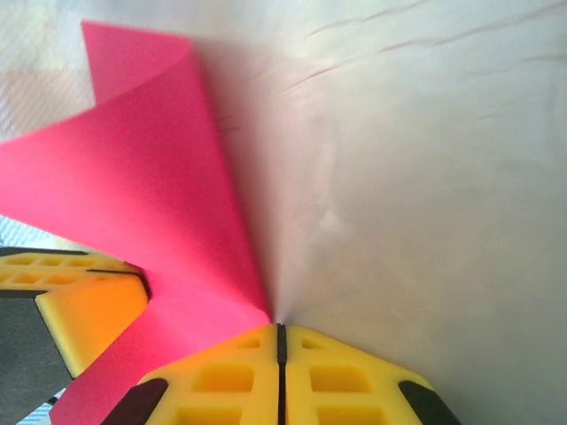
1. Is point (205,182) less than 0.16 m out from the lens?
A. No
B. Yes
B
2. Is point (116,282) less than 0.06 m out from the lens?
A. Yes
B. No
B
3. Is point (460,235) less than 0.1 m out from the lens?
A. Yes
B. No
A
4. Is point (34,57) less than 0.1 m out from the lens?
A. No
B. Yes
A
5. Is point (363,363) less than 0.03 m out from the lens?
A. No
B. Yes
A
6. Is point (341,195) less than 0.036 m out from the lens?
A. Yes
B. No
B
